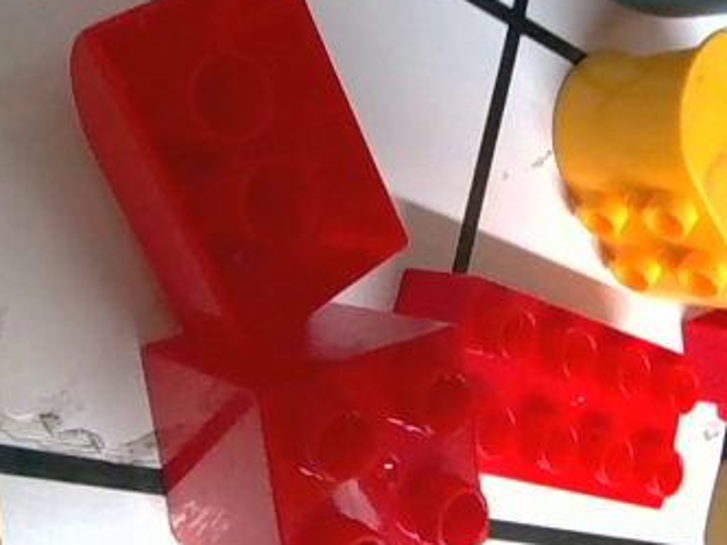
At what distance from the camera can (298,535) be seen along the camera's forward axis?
107mm

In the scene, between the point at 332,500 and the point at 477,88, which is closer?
the point at 332,500

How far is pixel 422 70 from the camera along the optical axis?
16.0 centimetres

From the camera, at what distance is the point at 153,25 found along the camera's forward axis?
0.350 ft

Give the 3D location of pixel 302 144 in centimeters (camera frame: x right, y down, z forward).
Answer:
(-0.9, -1.8, 12.1)

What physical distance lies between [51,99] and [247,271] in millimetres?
39

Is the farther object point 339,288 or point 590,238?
point 590,238

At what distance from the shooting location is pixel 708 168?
0.16m

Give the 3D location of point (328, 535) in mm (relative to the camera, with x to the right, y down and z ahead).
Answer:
(-4, 32, 108)

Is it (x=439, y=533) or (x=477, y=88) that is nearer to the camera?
(x=439, y=533)

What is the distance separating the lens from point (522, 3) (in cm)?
17.4

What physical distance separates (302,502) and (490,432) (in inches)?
2.01

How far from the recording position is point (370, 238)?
12.7 cm

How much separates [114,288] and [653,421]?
0.353 feet

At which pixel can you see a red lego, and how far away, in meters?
(324, 454), 0.106 meters

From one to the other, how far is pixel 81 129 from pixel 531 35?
9.7 cm

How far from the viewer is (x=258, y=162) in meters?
0.12

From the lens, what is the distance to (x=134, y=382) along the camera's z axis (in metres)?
0.13
